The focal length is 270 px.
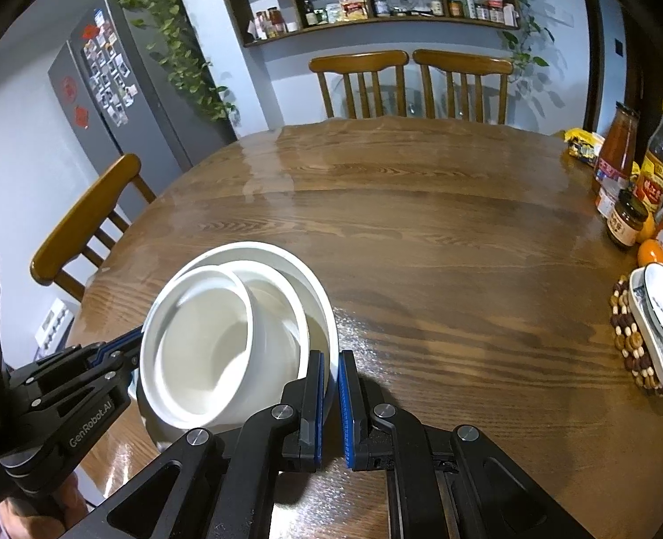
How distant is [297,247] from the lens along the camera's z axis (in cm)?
32.8

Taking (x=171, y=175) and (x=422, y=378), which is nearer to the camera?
(x=422, y=378)

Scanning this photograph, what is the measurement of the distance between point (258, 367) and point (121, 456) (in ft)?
0.87

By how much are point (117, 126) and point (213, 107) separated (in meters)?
0.54

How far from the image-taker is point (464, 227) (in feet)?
0.98

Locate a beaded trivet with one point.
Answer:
(627,334)

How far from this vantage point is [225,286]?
0.454 ft

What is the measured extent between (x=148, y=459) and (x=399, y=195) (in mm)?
439

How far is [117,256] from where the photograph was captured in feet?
1.45

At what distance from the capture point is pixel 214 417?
0.10 meters

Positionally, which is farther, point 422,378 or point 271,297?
point 422,378

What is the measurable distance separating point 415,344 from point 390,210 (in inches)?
7.22

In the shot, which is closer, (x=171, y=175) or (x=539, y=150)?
(x=539, y=150)

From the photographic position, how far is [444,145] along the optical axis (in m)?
0.44

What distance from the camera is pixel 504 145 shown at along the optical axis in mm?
421

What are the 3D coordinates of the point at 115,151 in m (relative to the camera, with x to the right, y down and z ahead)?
(-1.215, -0.703, 1.081)

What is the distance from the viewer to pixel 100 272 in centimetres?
42.2

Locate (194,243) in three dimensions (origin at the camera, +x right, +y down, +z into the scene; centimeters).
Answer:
(-21.2, -4.3, 38.5)

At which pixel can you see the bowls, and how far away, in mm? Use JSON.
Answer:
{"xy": [204, 339], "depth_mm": 155}
